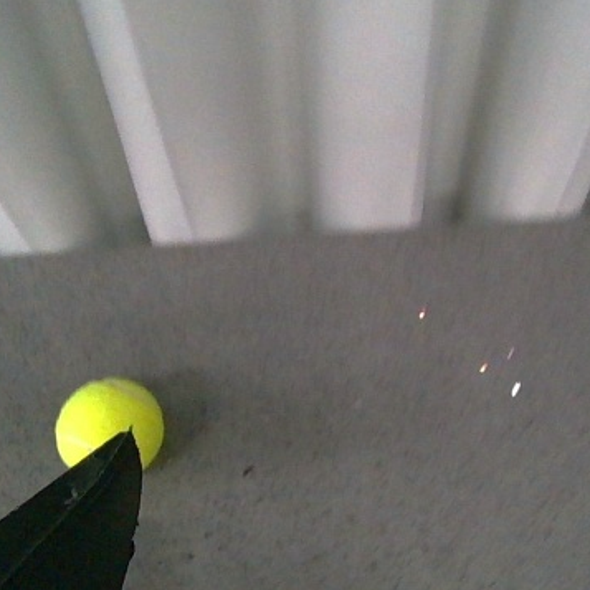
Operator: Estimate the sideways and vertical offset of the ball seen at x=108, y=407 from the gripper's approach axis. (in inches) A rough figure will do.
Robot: 7 to the left, then 8 down
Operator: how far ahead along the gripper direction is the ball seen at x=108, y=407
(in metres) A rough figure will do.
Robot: 0.27
